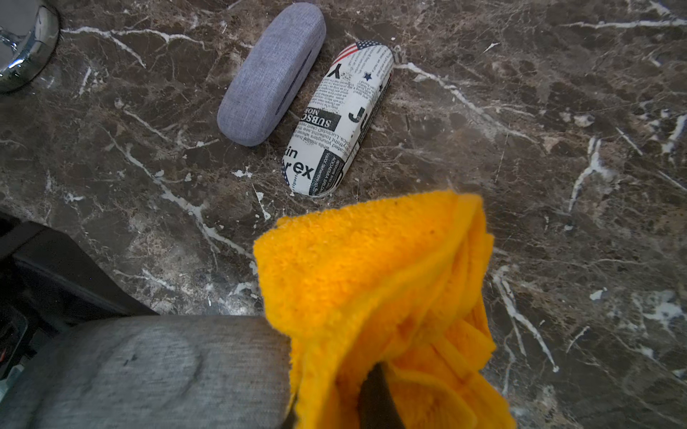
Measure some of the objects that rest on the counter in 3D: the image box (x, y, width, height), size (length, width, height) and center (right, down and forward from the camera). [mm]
gray fabric glasses case: [217, 3, 109, 143], [152, 59, 38], [-72, -135, 258] mm

